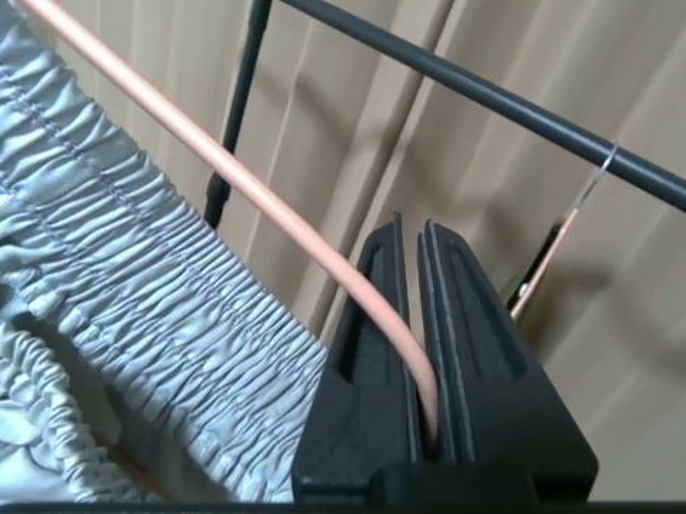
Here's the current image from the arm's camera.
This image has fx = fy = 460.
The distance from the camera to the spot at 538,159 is 61.1 centimeters.
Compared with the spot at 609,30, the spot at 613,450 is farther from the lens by 17.8 centimeters.
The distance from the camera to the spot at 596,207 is 60.1 centimeters.
